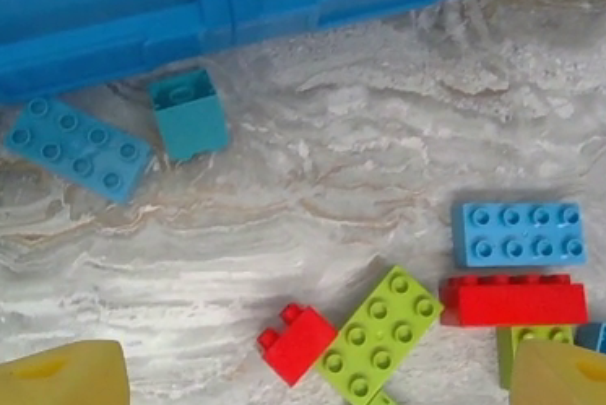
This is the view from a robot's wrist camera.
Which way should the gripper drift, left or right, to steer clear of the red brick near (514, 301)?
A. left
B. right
A
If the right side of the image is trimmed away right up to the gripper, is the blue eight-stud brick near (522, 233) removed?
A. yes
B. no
A
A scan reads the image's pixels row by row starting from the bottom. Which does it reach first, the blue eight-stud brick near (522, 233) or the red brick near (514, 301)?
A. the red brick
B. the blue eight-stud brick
A
